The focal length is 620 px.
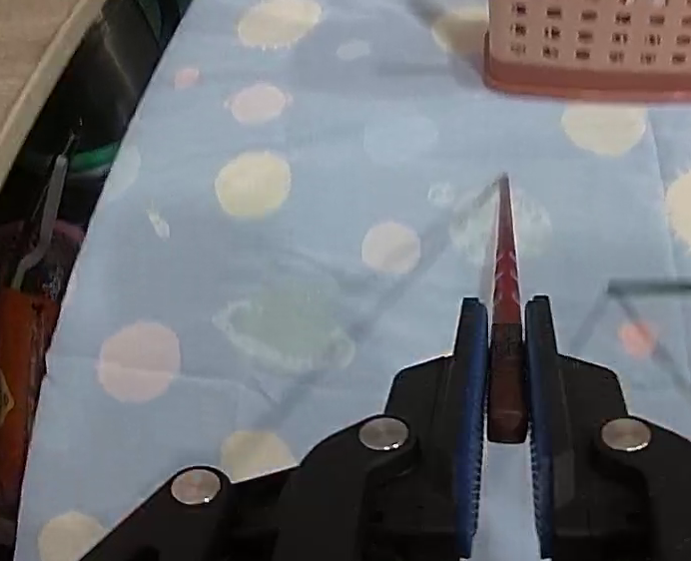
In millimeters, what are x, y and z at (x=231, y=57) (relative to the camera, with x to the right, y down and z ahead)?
(-84, -148, 401)

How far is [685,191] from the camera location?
0.29 meters

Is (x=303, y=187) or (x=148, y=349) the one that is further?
(x=303, y=187)

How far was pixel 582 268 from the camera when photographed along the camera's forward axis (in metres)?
0.28

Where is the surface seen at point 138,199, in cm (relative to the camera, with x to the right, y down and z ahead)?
(-12.6, -4.3, 35.3)

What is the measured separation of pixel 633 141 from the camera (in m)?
0.31

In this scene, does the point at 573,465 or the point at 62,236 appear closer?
the point at 573,465

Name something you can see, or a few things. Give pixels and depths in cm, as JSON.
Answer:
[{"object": "worktop", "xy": [325, 146], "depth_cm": 34.8}]

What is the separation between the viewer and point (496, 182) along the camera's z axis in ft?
1.04

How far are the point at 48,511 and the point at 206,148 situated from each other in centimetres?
22.9

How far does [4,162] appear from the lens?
31.0 cm

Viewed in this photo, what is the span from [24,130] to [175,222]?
110 millimetres

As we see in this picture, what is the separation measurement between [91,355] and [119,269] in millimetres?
52

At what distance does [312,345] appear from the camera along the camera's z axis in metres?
0.29

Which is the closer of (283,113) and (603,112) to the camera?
(603,112)

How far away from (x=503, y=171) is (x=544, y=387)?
24.8cm

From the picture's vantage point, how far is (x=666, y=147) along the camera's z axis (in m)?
0.30

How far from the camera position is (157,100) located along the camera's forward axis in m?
0.39
